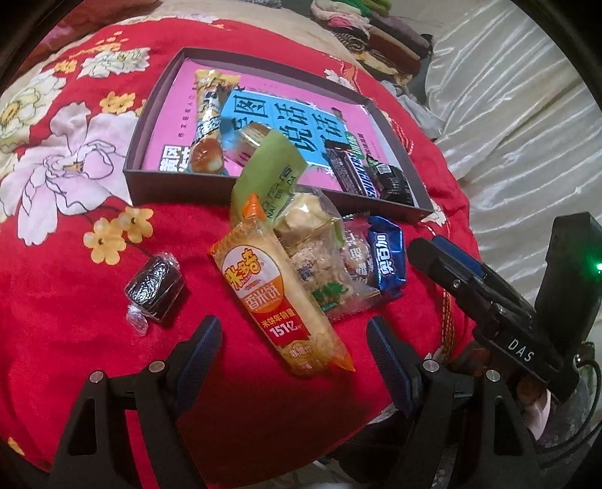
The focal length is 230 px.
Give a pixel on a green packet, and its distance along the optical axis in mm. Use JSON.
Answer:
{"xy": [269, 175], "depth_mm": 122}

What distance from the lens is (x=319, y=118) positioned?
0.839 feet

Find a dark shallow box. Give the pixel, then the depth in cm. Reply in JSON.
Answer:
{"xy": [177, 182], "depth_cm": 11.9}

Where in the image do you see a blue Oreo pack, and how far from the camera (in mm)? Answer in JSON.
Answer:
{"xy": [387, 259], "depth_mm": 169}

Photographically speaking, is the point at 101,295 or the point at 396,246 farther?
the point at 396,246

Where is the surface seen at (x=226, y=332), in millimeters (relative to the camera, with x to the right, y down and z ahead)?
(-41, 44, 127)

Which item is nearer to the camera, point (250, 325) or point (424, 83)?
point (250, 325)

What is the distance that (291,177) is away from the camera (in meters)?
0.14

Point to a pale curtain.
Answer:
[526, 124]

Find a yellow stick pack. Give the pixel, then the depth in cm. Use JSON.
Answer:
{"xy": [209, 124], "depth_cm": 13.0}

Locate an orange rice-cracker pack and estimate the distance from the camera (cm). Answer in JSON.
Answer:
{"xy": [280, 297], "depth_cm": 10.8}

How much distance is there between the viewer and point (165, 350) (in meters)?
0.11

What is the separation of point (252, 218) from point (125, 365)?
4.19 inches

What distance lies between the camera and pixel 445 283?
0.12m

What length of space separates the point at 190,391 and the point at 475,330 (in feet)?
0.43

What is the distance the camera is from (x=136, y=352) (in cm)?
9.7

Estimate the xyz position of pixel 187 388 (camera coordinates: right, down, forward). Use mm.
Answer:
(-40, 48, 69)

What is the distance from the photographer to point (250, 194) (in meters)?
0.12

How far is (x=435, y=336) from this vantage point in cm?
21.4

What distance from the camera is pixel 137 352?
97mm

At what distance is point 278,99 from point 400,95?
59.35 inches

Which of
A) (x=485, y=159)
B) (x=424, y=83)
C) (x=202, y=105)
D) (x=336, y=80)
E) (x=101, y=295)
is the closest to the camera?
(x=101, y=295)
